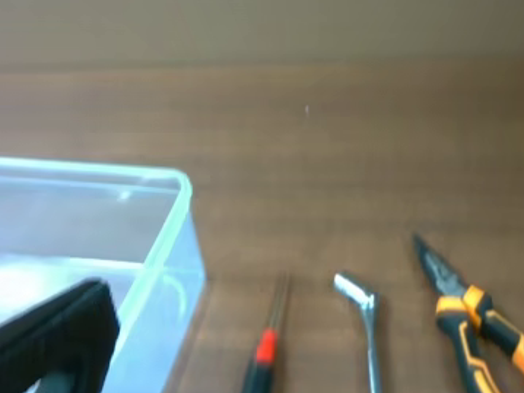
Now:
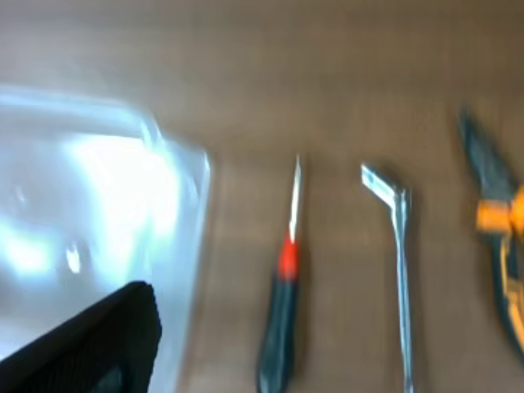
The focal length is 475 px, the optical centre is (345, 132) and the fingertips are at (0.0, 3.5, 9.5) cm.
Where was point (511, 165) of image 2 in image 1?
[460, 275]
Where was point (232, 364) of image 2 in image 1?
out of view
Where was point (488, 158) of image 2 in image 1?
[439, 262]
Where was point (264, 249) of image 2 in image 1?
[242, 351]
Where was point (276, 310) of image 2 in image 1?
out of view
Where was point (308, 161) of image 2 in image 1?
[290, 278]
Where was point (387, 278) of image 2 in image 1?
[359, 371]
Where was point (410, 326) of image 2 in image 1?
out of view
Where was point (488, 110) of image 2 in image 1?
[436, 242]
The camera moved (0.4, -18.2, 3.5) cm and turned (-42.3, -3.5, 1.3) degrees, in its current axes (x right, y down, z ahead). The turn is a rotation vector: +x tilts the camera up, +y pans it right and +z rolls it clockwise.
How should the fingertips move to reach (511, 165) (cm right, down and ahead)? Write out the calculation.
Same point in image 1: (460, 275)
Lens distortion: small
Corrected for the turn = (460, 275) rotated by (42.3, 3.5, -1.3) degrees = (500, -99)
Parallax in y = -99 - 165 = -264 px
Pixels from centre = -99 - 132 = -231 px
Depth = (focal length * move down - pixels from centre * move ahead) / parallax = (475 * (-18.2) - (-231) * 3.5) / (-264) = (-8645 - (-808.5)) / (-264) = -7836.5 / (-264) = 29.7 cm
Right of the camera = (x - centre x) * depth / focal length = (511 - 345) * 29.7 / 475 = 10.4 cm
Down from the camera = (y - centre y) * depth / focal length = (165 - 132) * 29.7 / 475 = 2.1 cm
From the fingertips = (right, down, depth) - fingertips = (10.4, 2.1, 29.7) - (0.0, 3.5, 9.5) = (10.4, -1.4, 20.2) cm
Between the fingers? no
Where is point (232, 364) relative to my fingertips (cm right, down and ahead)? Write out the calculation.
Same point in image 1: out of view, so can't triangulate
Depth: about 29.9 cm
Right of the camera = (x - centre x) * depth / focal length = (232 - 345) * 29.9 / 475 = -7.1 cm
Down from the camera = (y - centre y) * depth / focal length = (364 - 132) * 29.9 / 475 = 14.6 cm
From the fingertips = (right, down, depth) - fingertips = (-7.1, 14.6, 29.9) - (0.0, 3.5, 9.5) = (-7.1, 11.1, 20.4) cm
Between the fingers? no
